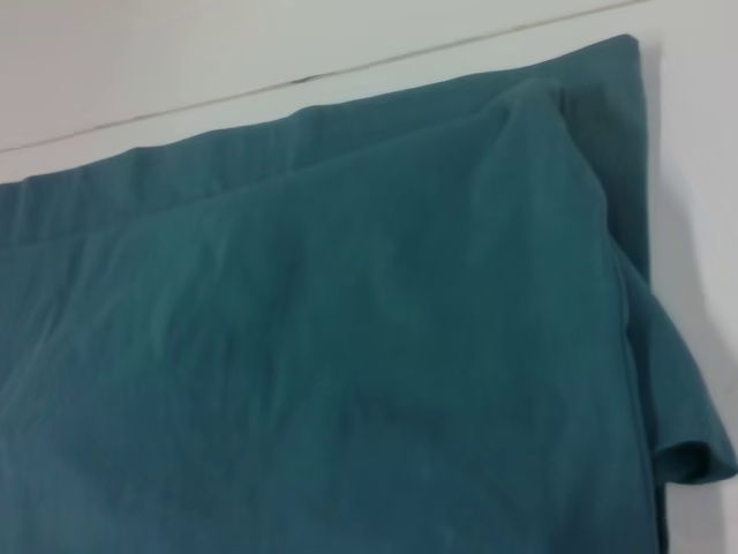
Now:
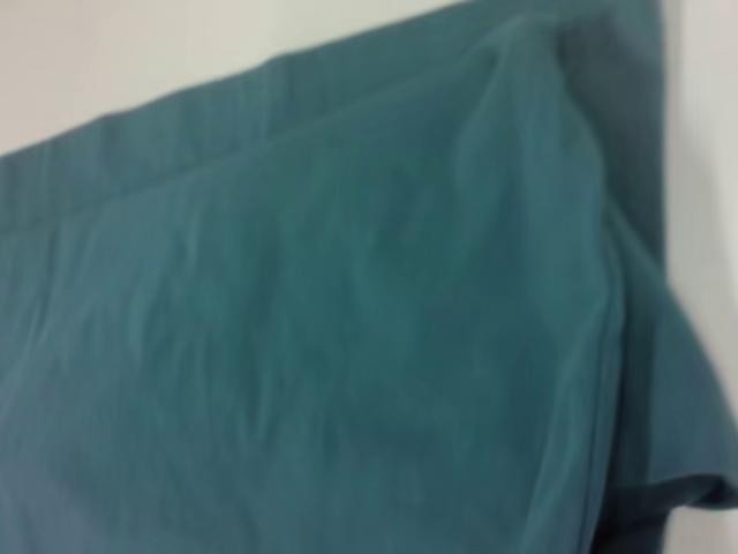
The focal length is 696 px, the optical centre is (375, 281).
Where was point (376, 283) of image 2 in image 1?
[360, 481]
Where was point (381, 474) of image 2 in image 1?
out of view
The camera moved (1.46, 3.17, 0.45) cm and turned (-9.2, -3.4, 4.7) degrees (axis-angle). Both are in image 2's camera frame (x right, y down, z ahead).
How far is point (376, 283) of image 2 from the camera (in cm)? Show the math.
In image 1: (360, 481)
Lens distortion: small
Without the rotation = (360, 481) rotated by (9.2, 3.4, -4.7) degrees = (413, 363)
Disparity in y = 363 - 283 = 80 px
Pixels from centre = 363 - 281 = 82 px
Depth = (focal length * move down - pixels from centre * move ahead) / disparity = (696 * 3.17 - 82 * 0.45) / 80 = (2206.32 - 36.9) / 80 = 2169.42 / 80 = 27.1 cm
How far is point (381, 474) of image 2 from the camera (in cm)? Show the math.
In image 1: out of view, so can't triangulate
Depth by eye ≈ 25.1 cm
